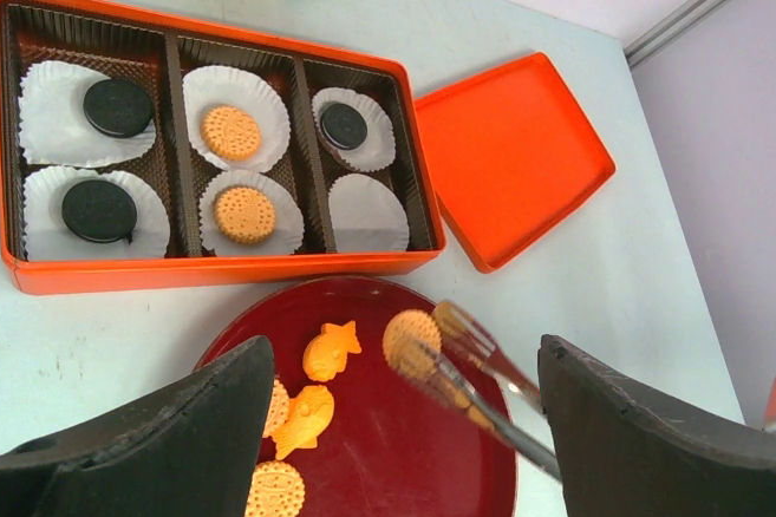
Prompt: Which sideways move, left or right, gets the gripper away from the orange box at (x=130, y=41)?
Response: right

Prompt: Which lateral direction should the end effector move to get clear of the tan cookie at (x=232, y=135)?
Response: right

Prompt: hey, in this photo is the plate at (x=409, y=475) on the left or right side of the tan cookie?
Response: right

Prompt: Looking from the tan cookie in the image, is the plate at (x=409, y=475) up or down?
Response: down

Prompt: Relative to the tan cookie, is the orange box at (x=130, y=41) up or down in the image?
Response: up

